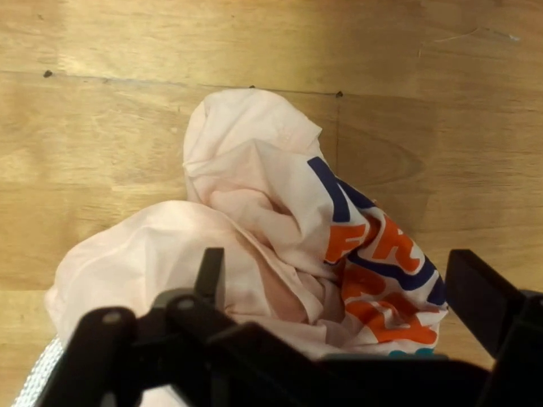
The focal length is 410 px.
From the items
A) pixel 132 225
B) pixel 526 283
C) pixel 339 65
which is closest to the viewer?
pixel 132 225

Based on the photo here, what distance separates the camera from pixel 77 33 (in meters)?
0.293

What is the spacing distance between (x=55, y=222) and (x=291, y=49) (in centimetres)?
21.6

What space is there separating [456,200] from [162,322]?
0.292 m

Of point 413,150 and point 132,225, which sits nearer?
point 132,225

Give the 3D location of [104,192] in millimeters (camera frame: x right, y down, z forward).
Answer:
(-121, -8, 297)

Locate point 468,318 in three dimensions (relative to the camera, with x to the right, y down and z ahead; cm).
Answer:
(6.8, 4.0, 14.5)

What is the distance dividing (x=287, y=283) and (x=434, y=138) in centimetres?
18.0

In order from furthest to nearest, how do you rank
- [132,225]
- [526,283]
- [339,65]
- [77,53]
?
[526,283] → [339,65] → [77,53] → [132,225]

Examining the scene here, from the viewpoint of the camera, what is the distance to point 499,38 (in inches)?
13.57

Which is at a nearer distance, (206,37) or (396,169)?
(206,37)

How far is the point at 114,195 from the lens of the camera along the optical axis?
29.8cm

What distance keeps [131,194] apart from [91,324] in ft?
0.685

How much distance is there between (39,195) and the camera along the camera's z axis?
11.41 inches

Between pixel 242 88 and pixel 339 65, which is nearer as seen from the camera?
pixel 242 88

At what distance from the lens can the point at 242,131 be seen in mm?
288

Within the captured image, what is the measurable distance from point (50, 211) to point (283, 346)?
258 mm

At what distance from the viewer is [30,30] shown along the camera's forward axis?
0.288 m

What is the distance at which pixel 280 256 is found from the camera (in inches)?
10.13

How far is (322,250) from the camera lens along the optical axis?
25.4 centimetres

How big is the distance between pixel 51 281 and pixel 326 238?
198 millimetres

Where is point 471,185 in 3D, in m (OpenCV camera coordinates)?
(0.162, -0.014, 0.342)

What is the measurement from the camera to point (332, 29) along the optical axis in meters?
0.323
